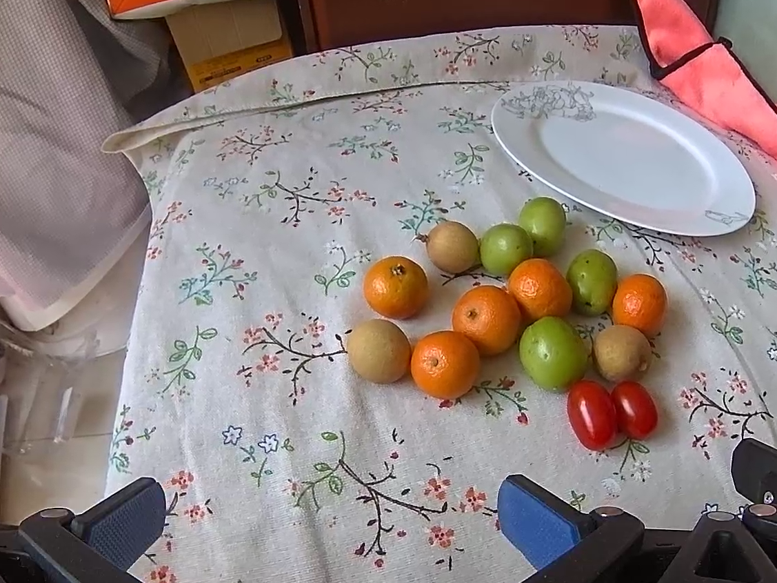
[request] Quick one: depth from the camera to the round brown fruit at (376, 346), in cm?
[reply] 22.1 cm
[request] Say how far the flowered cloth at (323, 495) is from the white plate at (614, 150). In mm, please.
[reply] 311 mm
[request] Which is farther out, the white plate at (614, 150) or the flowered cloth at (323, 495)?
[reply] the white plate
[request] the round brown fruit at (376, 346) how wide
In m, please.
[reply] 0.029 m
